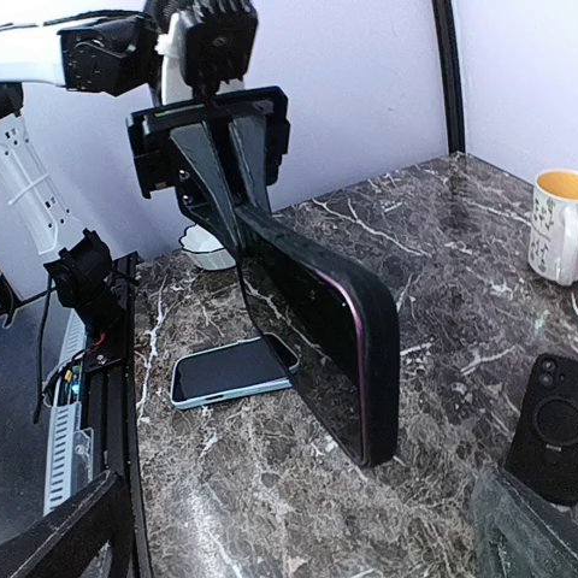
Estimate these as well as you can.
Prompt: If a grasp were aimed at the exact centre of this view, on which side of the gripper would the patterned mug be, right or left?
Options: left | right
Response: right

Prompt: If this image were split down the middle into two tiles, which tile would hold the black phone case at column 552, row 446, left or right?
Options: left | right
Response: right

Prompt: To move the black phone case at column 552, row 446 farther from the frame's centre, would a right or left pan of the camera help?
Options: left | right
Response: left

